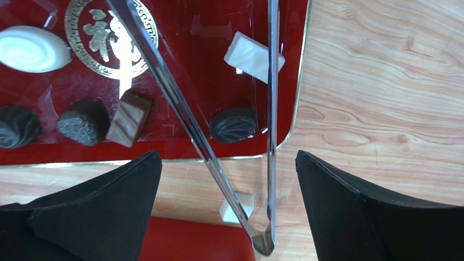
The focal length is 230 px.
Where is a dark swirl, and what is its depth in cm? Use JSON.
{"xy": [20, 123], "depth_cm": 15.8}
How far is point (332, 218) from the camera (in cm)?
9.7
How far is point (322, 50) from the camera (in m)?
0.165
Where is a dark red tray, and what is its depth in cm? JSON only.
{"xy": [198, 24], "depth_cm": 14.9}
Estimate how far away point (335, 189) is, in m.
0.094
